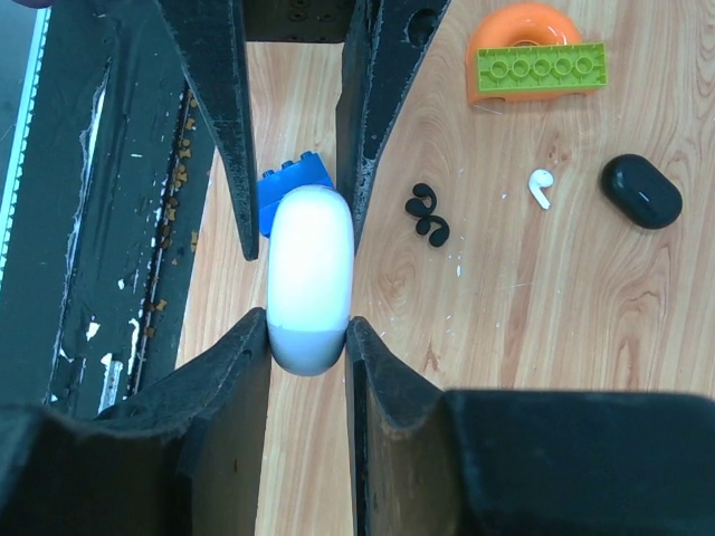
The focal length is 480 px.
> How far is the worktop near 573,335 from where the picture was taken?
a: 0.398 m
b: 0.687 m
a: 0.398 m
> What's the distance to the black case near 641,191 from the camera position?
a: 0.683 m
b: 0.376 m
b: 0.376 m
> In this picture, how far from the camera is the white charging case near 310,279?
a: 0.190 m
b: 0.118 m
b: 0.118 m
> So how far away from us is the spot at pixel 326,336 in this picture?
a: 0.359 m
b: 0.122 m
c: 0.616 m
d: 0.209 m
b: 0.122 m
